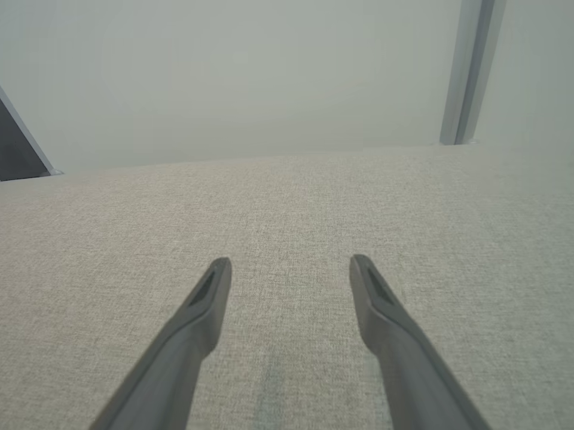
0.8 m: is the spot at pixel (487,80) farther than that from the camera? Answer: no
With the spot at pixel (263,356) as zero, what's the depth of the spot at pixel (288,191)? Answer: about 0.122 m
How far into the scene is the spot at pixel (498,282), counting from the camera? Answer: about 0.164 m
